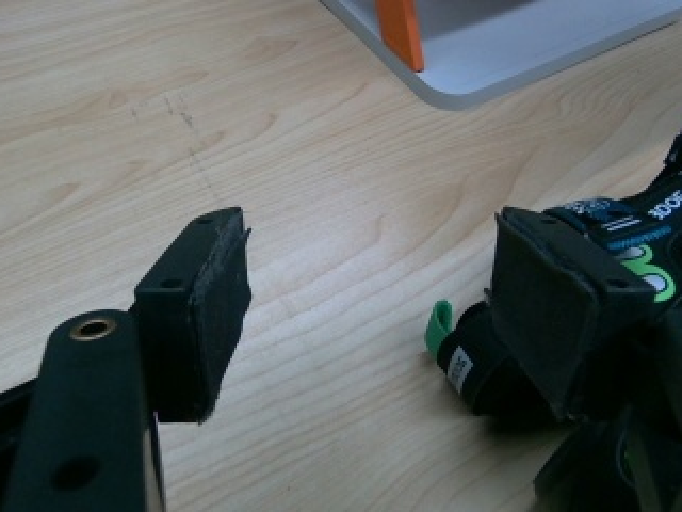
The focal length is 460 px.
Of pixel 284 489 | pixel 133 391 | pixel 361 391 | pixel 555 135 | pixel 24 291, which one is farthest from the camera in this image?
pixel 555 135

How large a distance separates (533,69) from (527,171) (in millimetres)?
84

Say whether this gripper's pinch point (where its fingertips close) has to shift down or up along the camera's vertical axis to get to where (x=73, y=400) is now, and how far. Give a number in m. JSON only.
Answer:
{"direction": "down", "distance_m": 0.023}

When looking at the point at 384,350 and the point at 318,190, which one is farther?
the point at 318,190

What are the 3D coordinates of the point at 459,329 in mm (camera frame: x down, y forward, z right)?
(26, 165, 42)

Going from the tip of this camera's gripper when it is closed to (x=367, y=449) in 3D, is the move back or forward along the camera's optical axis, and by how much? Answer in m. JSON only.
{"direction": "forward", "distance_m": 0.071}

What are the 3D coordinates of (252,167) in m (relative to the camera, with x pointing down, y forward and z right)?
(-0.049, 0.256, -0.049)

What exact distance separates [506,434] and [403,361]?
0.05m

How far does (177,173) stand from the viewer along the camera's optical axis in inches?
9.92

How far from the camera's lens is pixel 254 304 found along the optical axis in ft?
0.69

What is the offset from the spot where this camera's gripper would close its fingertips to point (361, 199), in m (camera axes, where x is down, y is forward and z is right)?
(-0.025, 0.139, 0.006)

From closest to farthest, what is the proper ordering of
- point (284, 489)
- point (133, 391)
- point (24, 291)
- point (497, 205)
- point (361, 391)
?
point (133, 391) → point (284, 489) → point (361, 391) → point (24, 291) → point (497, 205)

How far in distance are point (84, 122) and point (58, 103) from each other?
0.03 meters

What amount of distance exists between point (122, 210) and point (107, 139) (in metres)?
0.06

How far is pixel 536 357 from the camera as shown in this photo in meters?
0.09

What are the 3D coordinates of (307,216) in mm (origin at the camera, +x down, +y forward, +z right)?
(-20, 239, -17)

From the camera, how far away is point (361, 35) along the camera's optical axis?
0.32 m

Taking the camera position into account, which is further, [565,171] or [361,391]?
[565,171]

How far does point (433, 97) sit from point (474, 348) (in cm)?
18.0

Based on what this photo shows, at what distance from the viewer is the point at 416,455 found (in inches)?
7.00

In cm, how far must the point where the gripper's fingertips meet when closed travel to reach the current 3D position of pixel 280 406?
10.6

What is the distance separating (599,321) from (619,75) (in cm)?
30.8

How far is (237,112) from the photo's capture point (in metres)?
0.28

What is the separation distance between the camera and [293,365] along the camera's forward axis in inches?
7.71

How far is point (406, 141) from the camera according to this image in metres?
0.27

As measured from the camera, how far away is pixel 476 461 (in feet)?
0.58

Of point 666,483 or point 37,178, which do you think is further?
point 37,178
